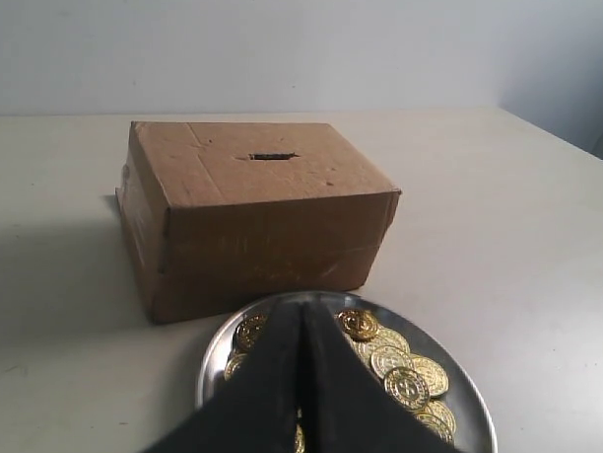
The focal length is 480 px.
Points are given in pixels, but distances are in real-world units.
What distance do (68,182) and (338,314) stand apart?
30.3 centimetres

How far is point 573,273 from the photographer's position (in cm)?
54.2

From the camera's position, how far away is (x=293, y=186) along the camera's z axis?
14.33 inches

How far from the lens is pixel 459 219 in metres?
0.59

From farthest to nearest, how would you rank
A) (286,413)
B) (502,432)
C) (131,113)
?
(131,113) → (502,432) → (286,413)

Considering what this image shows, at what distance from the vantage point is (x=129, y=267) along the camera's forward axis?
40.6 centimetres

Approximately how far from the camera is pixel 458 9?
802 mm

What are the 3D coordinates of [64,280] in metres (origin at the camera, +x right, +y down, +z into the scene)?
(-0.184, 0.042, 0.381)

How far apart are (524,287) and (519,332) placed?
0.07 m

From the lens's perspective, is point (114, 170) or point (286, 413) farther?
point (114, 170)

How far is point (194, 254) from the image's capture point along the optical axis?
1.095ft

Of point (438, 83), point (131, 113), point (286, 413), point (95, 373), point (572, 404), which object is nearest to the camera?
point (286, 413)

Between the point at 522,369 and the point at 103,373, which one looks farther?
the point at 522,369

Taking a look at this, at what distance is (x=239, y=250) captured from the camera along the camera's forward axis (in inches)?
13.81

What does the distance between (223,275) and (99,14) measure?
1.282 ft

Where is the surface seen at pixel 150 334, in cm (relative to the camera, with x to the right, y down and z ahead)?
(-11.0, 7.8, 35.6)

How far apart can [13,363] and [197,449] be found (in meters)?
0.31

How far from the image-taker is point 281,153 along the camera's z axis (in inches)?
15.96

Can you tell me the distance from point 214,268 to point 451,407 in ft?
0.65

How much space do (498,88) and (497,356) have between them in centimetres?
71.7

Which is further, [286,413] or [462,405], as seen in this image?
[462,405]

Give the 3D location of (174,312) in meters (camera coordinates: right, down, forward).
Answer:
(-0.093, 0.063, 0.360)

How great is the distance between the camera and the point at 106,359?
33.1 cm
